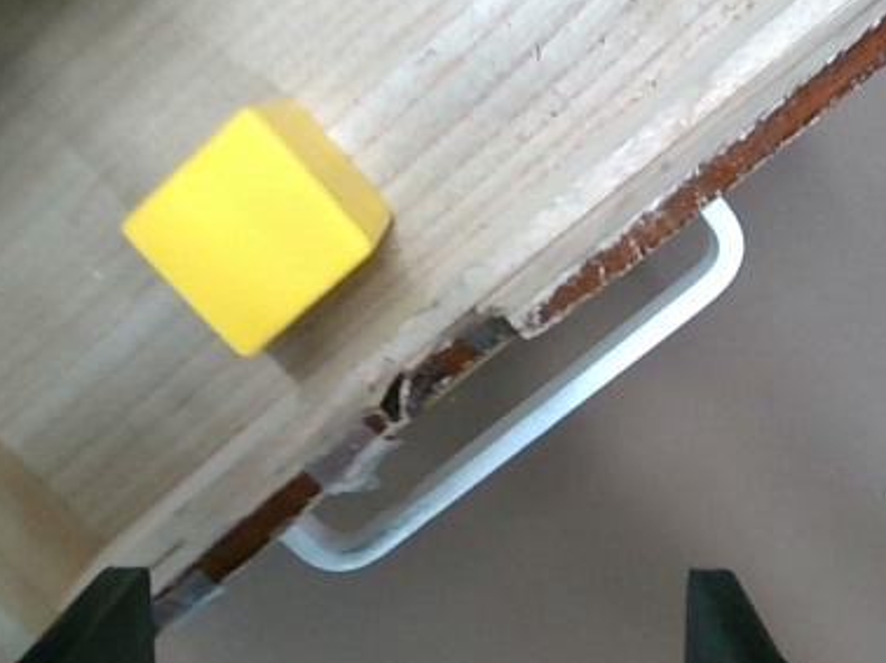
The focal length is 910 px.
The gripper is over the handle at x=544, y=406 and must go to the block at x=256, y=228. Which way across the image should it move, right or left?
left
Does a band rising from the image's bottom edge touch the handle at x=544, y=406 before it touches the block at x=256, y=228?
yes
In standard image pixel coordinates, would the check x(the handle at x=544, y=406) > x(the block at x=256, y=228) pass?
yes
